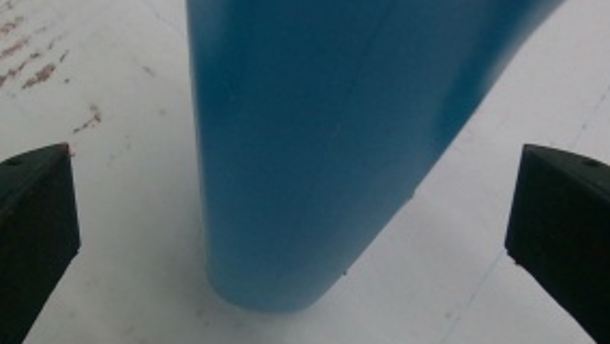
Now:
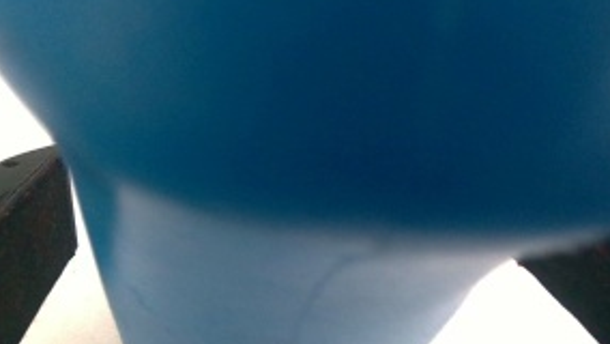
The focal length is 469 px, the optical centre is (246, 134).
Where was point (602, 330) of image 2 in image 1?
on the gripper
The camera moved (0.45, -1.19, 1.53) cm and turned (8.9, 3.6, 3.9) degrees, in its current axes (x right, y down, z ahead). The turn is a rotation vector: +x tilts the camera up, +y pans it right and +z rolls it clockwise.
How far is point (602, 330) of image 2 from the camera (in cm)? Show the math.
Same point in image 1: it moves with the camera, so can't triangulate
Depth ≈ 7.3 cm
